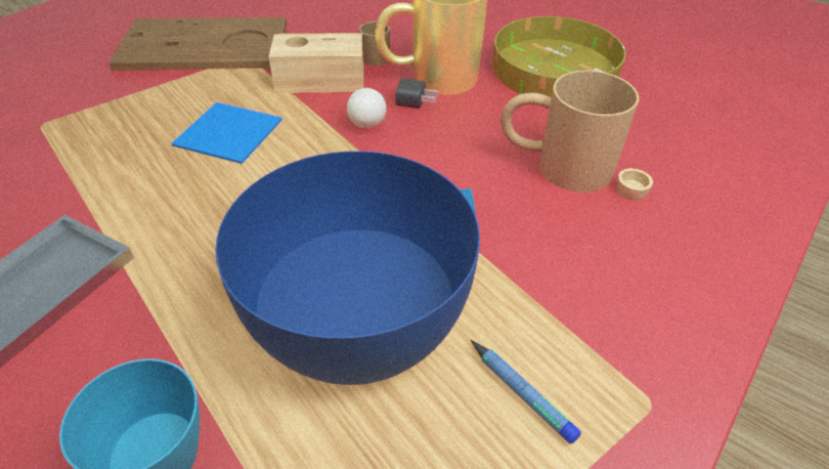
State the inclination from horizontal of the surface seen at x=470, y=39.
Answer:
around 89 deg
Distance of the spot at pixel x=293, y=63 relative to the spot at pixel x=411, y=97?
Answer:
around 5.1 inches
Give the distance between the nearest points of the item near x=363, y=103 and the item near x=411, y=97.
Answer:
around 0.9 inches
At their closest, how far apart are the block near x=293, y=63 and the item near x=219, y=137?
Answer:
around 1.7 inches
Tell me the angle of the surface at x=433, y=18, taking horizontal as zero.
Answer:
around 90 deg
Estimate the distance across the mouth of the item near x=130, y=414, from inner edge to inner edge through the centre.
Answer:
around 2.7 inches
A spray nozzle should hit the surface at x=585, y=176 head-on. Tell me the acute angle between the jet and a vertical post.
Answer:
around 88 deg
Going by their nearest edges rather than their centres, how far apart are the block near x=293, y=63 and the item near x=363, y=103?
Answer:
around 1.7 inches
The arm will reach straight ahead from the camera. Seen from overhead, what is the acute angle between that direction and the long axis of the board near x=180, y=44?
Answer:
around 86 deg
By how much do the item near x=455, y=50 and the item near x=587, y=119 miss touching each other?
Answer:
around 4.5 inches
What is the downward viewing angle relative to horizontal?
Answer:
around 45 deg
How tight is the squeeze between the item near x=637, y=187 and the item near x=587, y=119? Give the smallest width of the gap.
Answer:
around 0.2 inches
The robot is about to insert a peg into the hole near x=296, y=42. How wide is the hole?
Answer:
around 1.0 inches
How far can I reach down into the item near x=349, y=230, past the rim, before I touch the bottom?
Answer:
around 2.8 inches
